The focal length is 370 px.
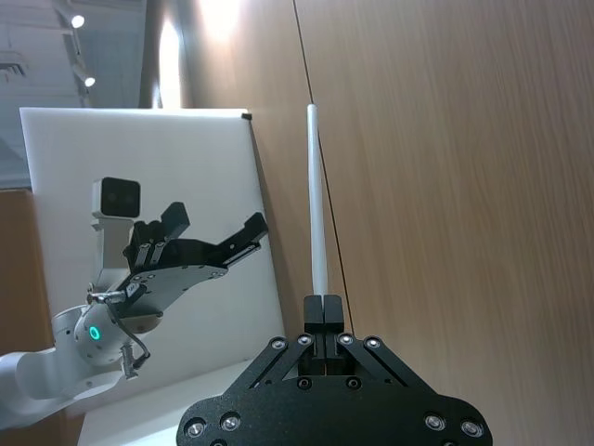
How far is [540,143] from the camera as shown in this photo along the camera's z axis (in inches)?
13.78

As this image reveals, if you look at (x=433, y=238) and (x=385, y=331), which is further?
(x=385, y=331)

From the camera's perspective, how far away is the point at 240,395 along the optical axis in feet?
0.36

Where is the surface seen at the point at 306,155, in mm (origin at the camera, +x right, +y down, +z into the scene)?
(17, -142, 769)

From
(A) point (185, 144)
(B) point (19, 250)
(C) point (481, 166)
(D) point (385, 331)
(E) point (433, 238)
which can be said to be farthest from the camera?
(A) point (185, 144)

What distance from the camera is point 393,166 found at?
1.770ft

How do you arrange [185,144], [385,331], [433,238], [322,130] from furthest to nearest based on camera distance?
1. [185,144]
2. [322,130]
3. [385,331]
4. [433,238]

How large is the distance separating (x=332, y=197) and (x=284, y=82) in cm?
30.4

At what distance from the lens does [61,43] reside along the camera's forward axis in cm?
303.2

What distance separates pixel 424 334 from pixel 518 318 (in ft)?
0.52

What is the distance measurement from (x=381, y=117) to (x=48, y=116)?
0.75 meters

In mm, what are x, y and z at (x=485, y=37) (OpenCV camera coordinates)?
(199, -197, 383)

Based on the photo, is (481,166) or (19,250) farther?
(19,250)

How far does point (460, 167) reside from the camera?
43.4 centimetres

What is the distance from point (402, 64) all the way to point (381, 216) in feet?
0.73

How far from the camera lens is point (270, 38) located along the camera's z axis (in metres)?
0.84

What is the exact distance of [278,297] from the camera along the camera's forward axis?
3.406 ft

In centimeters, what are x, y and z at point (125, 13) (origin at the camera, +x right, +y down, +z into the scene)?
(-146.3, -177.0, 305.0)

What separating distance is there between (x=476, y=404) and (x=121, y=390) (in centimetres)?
76.7

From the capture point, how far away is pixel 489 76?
38.6 centimetres

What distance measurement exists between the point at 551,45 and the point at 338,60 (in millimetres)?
356

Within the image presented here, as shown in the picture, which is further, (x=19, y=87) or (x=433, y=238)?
(x=19, y=87)

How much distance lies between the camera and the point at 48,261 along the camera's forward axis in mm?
802
